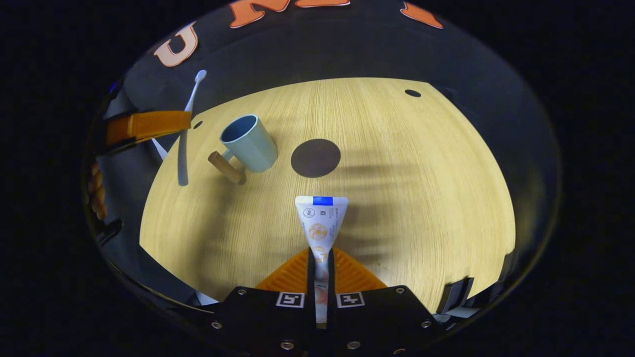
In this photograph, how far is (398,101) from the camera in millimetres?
334

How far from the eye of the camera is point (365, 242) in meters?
0.186

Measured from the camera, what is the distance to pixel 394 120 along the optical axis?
0.297 metres

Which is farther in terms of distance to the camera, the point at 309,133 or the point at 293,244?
the point at 309,133

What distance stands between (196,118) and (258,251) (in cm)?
76.7

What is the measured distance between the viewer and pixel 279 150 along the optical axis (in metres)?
0.306

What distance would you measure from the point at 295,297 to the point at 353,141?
0.277 metres

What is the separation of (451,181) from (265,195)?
31.5 centimetres

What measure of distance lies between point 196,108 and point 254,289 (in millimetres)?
872

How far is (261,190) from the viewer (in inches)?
10.29

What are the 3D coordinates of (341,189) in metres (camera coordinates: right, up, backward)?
(0.035, -0.019, -0.235)

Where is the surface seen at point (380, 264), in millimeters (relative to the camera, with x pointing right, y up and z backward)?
(80, -124, -165)

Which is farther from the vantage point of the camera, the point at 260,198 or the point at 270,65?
the point at 270,65

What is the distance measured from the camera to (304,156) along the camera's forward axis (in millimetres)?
282

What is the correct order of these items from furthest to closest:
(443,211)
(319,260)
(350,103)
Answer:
(350,103) → (443,211) → (319,260)

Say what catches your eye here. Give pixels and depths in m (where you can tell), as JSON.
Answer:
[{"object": "cup", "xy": [248, 143], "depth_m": 0.221}, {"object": "coaster", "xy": [315, 158], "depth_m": 0.276}, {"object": "white toothpaste tube", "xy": [319, 221], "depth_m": 0.132}, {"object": "wooden table", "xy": [397, 188], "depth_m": 0.217}, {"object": "toothbrush", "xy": [183, 160]}]

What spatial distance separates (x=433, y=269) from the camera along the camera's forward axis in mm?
140

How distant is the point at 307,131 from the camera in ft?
1.057
